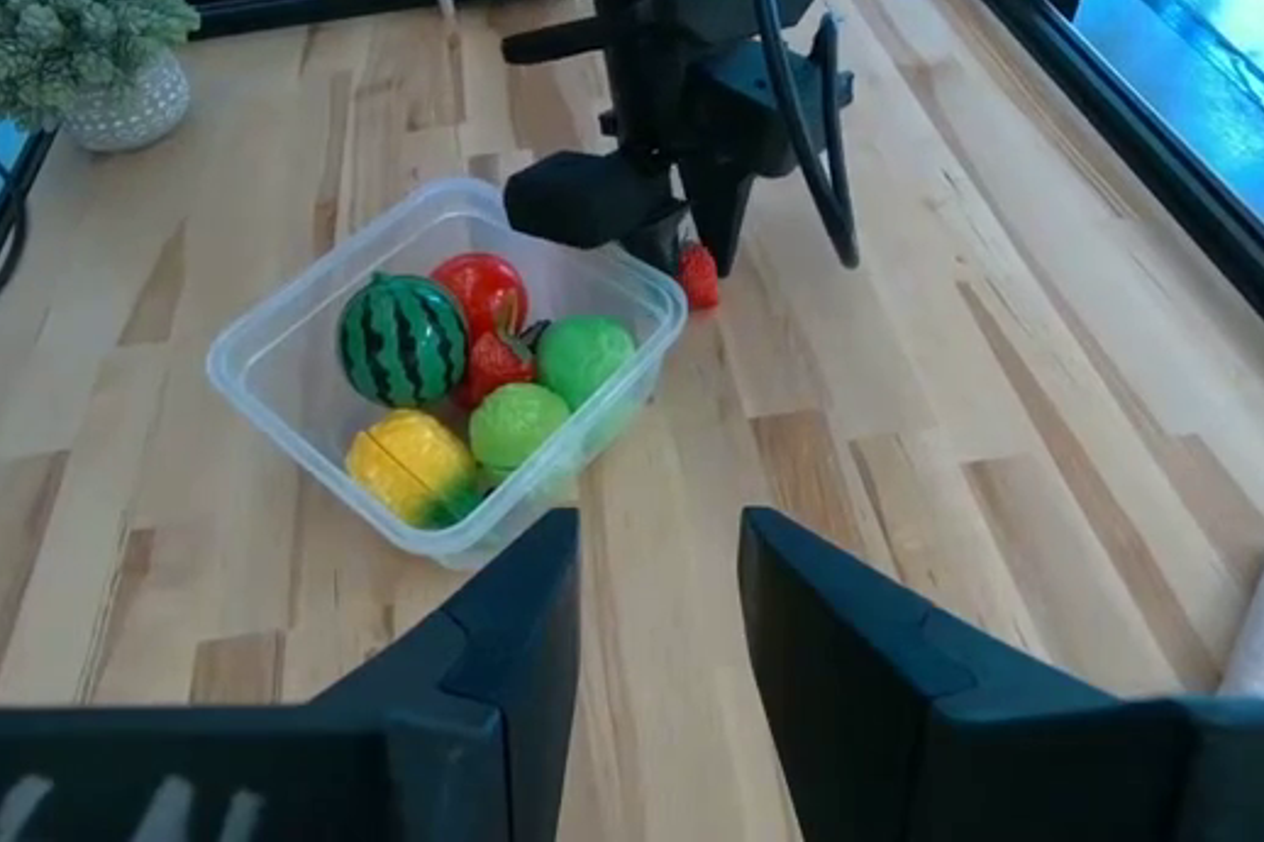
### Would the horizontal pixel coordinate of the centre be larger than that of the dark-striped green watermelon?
Yes

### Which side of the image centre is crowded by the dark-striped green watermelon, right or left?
Left

